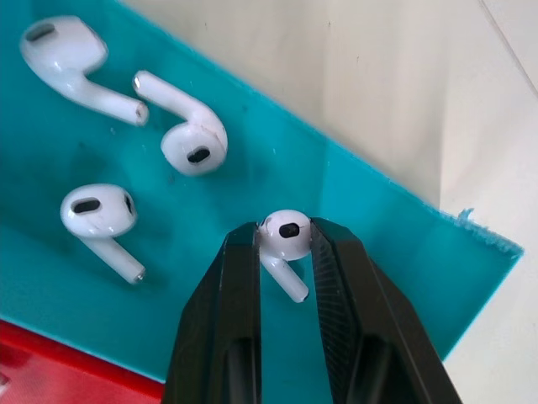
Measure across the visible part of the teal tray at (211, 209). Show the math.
True size ≈ 8.5 cm
Edge pixels: (118, 363), (276, 103)
Size in the image = √((276 − 118)² + (363 − 103)²) = 304 px
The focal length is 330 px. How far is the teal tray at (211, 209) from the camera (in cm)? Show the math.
Depth = focal length × true size / size in the image = 330 × 8.5 / 304 = 9.2 cm
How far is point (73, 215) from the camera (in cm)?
8.8
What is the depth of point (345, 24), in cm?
10.6
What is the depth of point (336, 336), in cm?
6.8
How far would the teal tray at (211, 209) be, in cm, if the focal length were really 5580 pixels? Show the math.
Depth = focal length × true size / size in the image = 5580 × 8.5 / 304 = 156.0 cm
